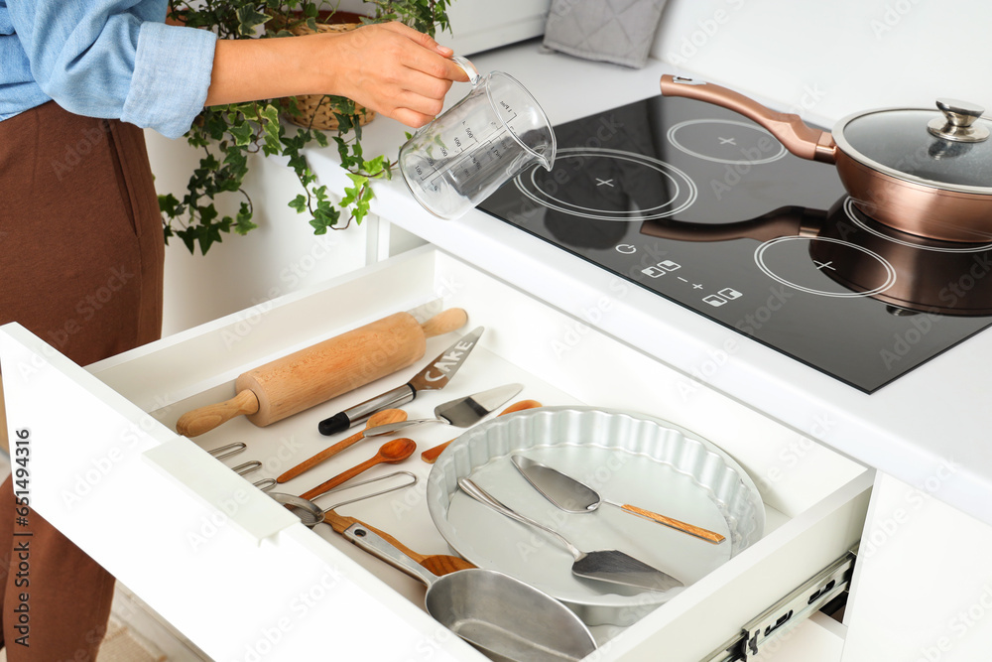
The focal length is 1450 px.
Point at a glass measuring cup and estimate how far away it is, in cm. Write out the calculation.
Position in the image: (476, 144)
Opposite edges: (415, 196), (532, 98)
Span in the image = √((532 − 415)² + (196 − 98)²) = 153 px
Actual span ≈ 14.8 cm
Distance from the camera = focal length × actual span ÷ span in the image = 1450 × 14.8 ÷ 153 = 140.3 cm
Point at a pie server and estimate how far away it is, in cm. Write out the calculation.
Position in the image: (591, 498)
Opposite edges: (510, 459), (720, 542)
Span in the image = √((720 − 510)² + (542 − 459)²) = 226 px
Actual span ≈ 22.4 cm
Distance from the camera = focal length × actual span ÷ span in the image = 1450 × 22.4 ÷ 226 = 143.7 cm
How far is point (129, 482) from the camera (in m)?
1.277
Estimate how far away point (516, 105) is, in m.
1.386
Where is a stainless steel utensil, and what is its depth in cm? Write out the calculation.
Position in the image: (587, 560)
Opposite edges: (458, 484), (681, 586)
Span in the image = √((681 − 458)² + (586 − 484)²) = 245 px
Actual span ≈ 22.4 cm
Distance from the camera = focal length × actual span ÷ span in the image = 1450 × 22.4 ÷ 245 = 132.6 cm
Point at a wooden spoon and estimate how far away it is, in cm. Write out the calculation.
Position in the image: (425, 560)
Opposite edges: (323, 516), (474, 566)
Span in the image = √((474 − 323)² + (566 − 516)²) = 159 px
Actual span ≈ 14.5 cm
Distance from the camera = focal length × actual span ÷ span in the image = 1450 × 14.5 ÷ 159 = 132.2 cm
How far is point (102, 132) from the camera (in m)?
1.526
